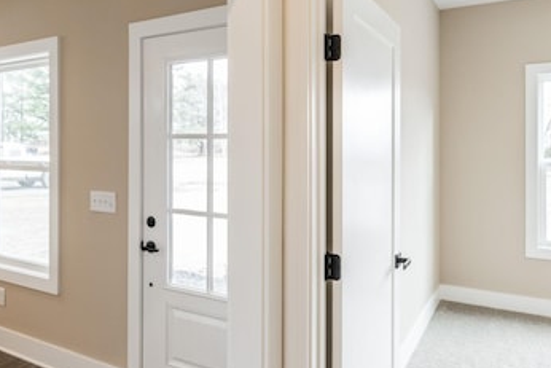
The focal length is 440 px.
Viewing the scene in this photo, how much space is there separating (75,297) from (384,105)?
2142 mm

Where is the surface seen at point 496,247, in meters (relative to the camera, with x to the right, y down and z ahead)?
(2.04, 0.58, 4.11)

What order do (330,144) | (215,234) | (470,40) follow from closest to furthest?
(330,144) < (215,234) < (470,40)

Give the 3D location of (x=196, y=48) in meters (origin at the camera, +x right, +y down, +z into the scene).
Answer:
(-0.40, -0.69, 2.18)

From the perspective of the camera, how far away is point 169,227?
2.35 m

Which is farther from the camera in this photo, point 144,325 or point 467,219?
point 467,219

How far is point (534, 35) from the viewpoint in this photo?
3799 millimetres

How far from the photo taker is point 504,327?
3668 millimetres

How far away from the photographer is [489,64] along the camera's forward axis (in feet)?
13.1

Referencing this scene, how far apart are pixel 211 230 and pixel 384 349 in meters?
0.99

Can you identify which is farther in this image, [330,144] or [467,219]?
[467,219]

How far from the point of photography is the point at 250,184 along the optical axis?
133 cm

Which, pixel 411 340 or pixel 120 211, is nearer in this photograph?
pixel 120 211

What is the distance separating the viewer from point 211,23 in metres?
2.10

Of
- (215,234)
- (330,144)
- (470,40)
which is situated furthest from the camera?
(470,40)

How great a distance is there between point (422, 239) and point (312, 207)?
2467 mm

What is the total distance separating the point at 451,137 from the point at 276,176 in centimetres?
335

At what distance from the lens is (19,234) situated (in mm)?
3078

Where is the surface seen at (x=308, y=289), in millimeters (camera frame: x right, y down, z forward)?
(103, 330, 1410)

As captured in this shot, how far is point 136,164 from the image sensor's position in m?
2.39

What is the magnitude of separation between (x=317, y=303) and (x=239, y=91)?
73 centimetres

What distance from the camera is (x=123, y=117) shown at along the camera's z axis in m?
2.44

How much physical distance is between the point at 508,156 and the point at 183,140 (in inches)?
123
